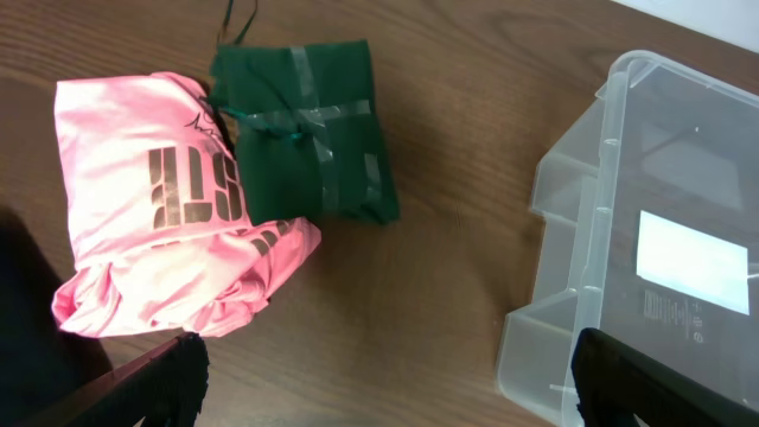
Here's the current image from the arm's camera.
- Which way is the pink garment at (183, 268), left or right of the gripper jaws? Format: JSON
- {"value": "left"}
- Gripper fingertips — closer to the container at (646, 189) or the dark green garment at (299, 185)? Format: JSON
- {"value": "dark green garment"}
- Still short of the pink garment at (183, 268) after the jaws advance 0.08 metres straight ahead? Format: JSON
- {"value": true}
